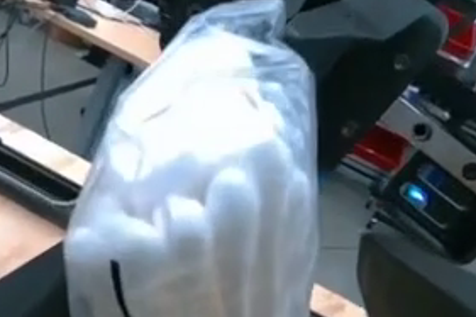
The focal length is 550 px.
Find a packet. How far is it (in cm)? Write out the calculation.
Location: (204, 263)
Opposite edges: (66, 232), (317, 232)
Apparent size = 317 - 66 = 251 px
True size ≈ 3.5 cm
Depth = focal length * true size / apparent size = 550 * 3.5 / 251 = 7.7 cm
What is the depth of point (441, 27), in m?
0.153
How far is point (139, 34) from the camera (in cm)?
218.1
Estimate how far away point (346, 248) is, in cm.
329.0
